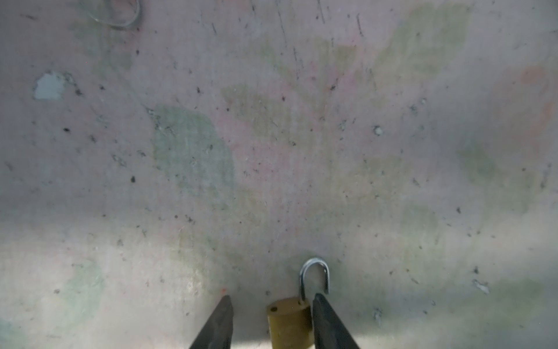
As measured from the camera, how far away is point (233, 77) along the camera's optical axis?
8.7 centimetres

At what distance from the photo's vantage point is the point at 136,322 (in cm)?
9.6

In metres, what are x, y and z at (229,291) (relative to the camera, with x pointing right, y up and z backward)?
(-0.021, -0.047, -0.097)

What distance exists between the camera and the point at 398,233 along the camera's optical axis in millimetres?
100

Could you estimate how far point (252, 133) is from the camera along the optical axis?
90mm

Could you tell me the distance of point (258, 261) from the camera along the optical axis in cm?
9.6

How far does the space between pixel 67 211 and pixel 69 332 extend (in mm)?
56

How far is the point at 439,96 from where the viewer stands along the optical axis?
3.70 inches

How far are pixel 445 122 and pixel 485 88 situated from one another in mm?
24

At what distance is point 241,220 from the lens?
0.094 metres

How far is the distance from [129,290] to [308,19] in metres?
0.143

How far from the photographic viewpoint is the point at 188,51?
0.279ft

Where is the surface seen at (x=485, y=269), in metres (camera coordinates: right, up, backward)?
(0.116, -0.039, -0.105)

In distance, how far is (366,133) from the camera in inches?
3.69

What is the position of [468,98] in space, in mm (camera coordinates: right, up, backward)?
(96, 42, -95)

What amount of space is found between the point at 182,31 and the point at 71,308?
0.425 ft

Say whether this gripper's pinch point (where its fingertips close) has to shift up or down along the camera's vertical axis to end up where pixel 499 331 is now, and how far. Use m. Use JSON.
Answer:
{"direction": "down", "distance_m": 0.023}

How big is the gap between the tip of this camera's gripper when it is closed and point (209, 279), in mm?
32

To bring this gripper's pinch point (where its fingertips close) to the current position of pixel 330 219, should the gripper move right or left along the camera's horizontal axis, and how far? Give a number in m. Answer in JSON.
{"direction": "right", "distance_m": 0.030}

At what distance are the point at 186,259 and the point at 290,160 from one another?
2.61 inches

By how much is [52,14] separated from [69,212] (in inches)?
3.03

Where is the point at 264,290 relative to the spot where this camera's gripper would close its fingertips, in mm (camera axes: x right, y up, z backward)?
(-3, 5, -4)
